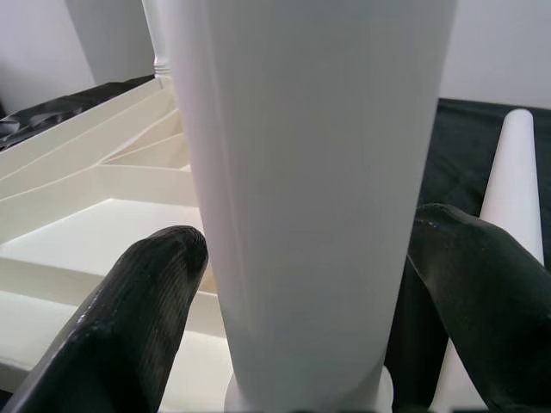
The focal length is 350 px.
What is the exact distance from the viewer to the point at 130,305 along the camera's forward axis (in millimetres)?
61

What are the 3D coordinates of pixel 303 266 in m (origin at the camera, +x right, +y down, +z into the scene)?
(0.005, 0.011, 0.060)

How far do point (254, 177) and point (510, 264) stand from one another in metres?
0.05

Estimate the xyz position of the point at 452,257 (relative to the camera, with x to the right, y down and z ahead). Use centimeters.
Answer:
(3.8, 1.2, 7.4)

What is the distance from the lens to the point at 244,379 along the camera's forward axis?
0.277 ft

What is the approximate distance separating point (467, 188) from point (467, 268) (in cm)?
26.8

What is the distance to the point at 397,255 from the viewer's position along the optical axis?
0.07 m

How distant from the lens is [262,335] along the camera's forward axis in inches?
2.74

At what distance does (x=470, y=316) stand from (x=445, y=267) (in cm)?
1.1

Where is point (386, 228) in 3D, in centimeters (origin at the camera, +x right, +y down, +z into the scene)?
(1.9, 0.5, 6.1)

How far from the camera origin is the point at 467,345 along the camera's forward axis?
0.228ft

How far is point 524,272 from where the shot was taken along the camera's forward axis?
6.2 centimetres

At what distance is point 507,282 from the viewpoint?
6.3cm

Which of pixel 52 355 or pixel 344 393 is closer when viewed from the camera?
pixel 52 355

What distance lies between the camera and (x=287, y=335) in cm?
6.8

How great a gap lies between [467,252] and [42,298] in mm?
221

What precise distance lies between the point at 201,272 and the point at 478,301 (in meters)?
0.06

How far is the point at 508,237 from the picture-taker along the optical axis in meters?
0.07
